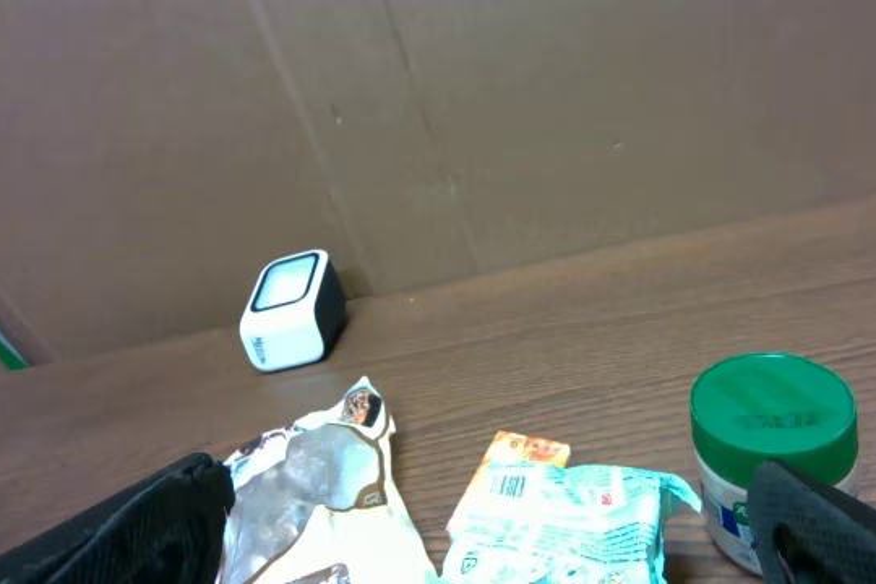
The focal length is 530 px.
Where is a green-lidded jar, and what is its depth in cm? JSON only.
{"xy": [771, 403], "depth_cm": 22.9}
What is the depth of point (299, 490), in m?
0.350
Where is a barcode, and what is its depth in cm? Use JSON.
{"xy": [508, 485], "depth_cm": 27.9}
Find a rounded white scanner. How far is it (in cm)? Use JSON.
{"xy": [292, 323], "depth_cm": 54.9}
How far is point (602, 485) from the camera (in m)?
0.255
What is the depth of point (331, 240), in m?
0.677
